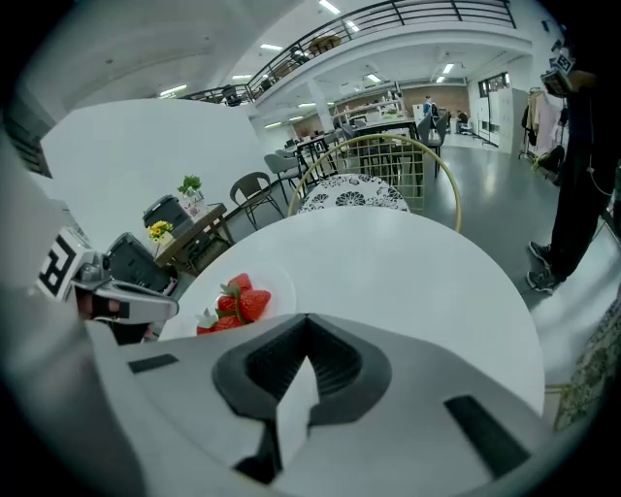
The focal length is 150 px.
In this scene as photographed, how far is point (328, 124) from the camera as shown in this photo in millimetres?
3340

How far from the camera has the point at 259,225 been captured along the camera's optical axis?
2014mm

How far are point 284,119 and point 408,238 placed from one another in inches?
216.86

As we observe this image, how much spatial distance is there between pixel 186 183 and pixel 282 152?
7.592ft

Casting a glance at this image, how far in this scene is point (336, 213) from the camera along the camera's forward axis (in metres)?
0.267

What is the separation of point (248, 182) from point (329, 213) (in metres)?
1.884

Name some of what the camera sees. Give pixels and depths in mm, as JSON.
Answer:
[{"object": "plate", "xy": [272, 281], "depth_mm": 197}]

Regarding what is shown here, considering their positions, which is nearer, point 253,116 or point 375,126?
point 375,126

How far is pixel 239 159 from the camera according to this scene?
2.614 metres

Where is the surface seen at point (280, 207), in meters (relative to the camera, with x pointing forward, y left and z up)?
(2.197, 0.448, 0.572)

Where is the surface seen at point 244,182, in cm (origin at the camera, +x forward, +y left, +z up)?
(176.1, 87.2, 81.2)

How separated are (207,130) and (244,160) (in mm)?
964

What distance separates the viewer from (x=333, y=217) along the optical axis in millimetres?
259

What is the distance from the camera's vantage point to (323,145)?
224.9 centimetres

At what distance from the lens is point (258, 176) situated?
5.834 ft

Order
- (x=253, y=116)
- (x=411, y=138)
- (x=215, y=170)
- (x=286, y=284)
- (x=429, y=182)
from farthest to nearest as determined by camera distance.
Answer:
(x=253, y=116) > (x=215, y=170) > (x=429, y=182) > (x=411, y=138) > (x=286, y=284)

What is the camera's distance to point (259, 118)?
3.640 m

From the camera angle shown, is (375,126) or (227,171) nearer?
(375,126)
